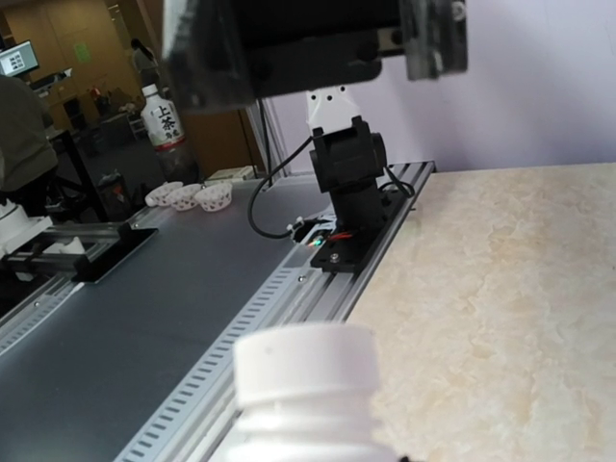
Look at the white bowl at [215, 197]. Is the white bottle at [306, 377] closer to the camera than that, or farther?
closer
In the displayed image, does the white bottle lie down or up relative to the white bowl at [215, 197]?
down
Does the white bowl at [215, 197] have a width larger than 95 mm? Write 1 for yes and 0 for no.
0
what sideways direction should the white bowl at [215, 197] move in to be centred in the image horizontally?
right
